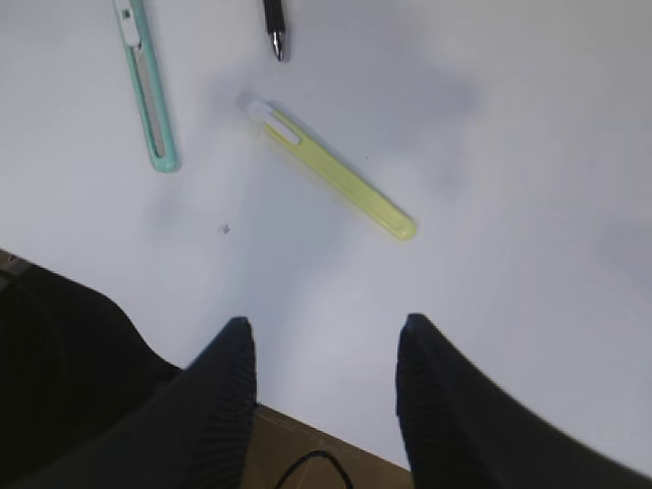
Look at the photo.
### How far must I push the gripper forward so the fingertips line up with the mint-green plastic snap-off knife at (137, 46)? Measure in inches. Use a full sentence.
In the gripper's forward direction, the gap from the tips to the mint-green plastic snap-off knife at (137, 46) measures 8.9 in.

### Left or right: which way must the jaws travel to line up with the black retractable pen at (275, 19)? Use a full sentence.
Relative to the end effector, the black retractable pen at (275, 19) falls on the left.

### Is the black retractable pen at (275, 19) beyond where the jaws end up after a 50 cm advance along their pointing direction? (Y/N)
N

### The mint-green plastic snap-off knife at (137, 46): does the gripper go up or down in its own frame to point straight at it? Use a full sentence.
To aim directly at the mint-green plastic snap-off knife at (137, 46), the end effector must shift, in its own frame, up.

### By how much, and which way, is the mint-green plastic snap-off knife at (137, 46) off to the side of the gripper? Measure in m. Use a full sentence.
To be in line with the mint-green plastic snap-off knife at (137, 46), the fingertips should slide 0.108 m to the left.

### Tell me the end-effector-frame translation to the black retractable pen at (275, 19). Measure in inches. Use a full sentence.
In gripper coordinates, the offset from the fingertips to the black retractable pen at (275, 19) is 0.9 in to the left, 2.4 in up and 9.0 in forward.

